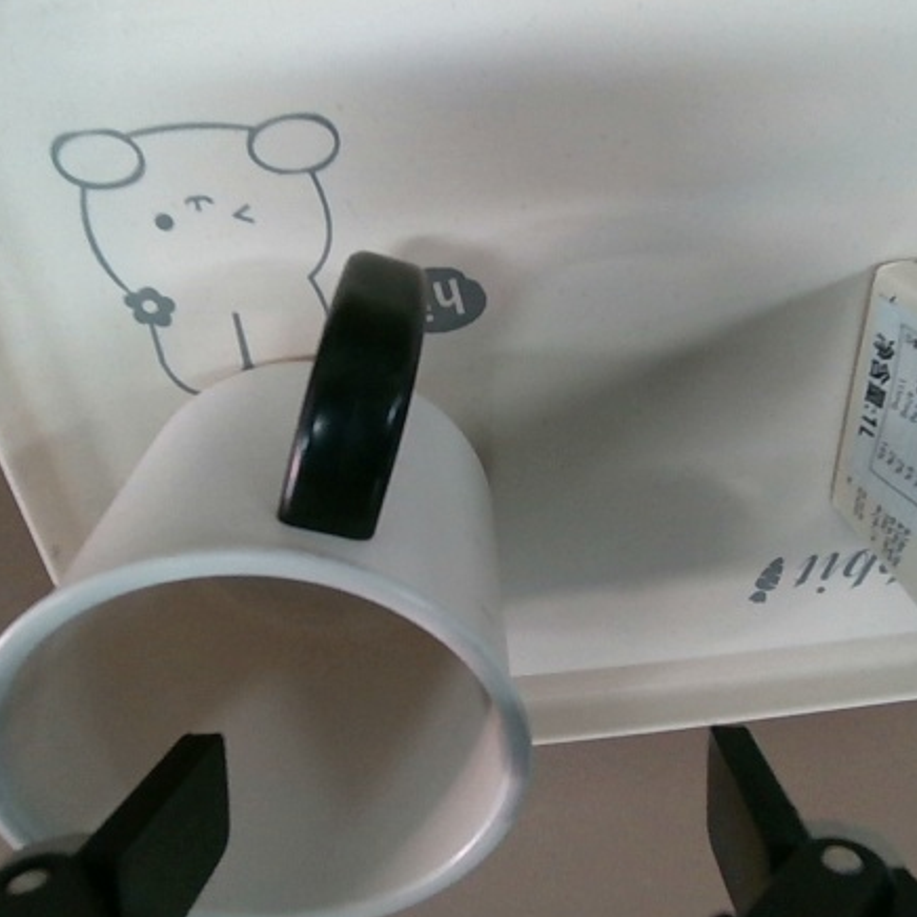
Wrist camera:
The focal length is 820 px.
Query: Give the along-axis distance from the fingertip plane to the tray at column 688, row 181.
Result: 29 millimeters
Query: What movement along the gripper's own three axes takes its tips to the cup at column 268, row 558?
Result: left: 28 millimeters, then up: 48 millimeters, then back: 39 millimeters
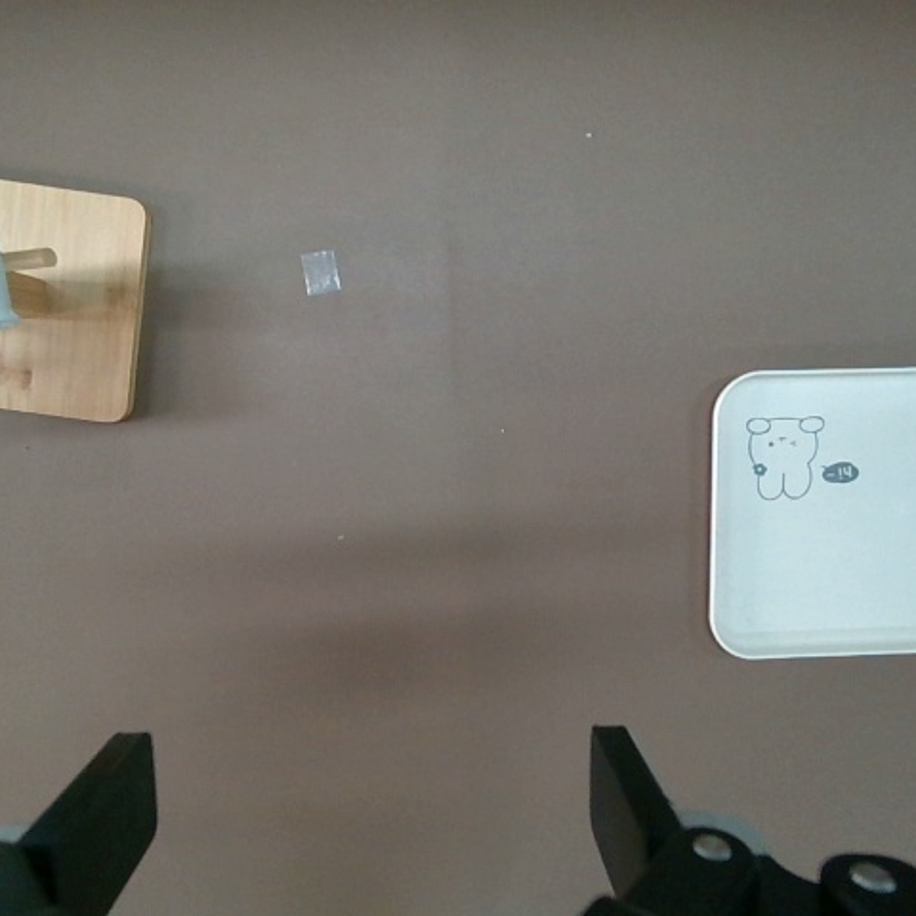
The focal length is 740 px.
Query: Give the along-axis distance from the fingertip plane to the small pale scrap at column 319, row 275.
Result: 385 millimeters
